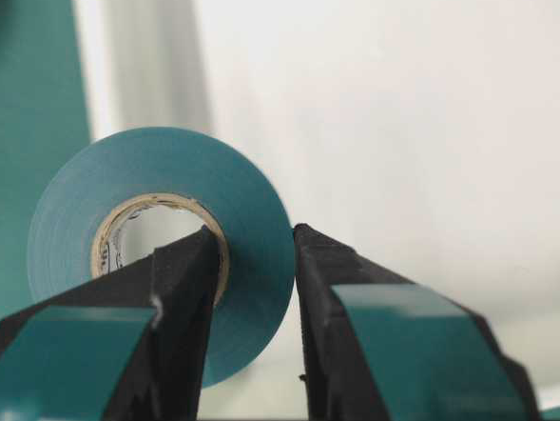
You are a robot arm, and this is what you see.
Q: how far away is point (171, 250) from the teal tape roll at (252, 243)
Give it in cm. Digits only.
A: 2.4
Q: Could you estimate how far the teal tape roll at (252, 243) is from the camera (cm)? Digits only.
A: 14.6
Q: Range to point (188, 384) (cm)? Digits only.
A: 11.9
